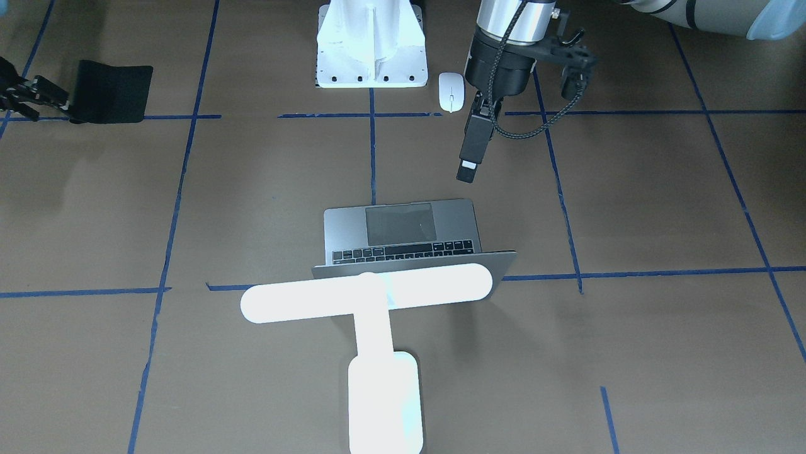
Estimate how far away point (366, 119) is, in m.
0.993
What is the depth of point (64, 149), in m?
0.925
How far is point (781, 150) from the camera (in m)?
1.011
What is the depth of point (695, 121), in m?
1.033
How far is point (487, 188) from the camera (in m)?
0.934
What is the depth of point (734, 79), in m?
1.099
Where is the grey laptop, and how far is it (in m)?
(362, 239), 0.860 m
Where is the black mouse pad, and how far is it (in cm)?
(103, 94), 97.9 cm
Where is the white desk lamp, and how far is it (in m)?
(386, 386), 0.435 m
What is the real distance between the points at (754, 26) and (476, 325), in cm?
63.8
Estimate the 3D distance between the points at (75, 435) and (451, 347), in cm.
64.0
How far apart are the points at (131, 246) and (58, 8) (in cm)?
71.5
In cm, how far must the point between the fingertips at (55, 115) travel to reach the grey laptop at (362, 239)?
68.2
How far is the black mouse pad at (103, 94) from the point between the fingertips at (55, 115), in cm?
12.0
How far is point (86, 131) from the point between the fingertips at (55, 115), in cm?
6.4
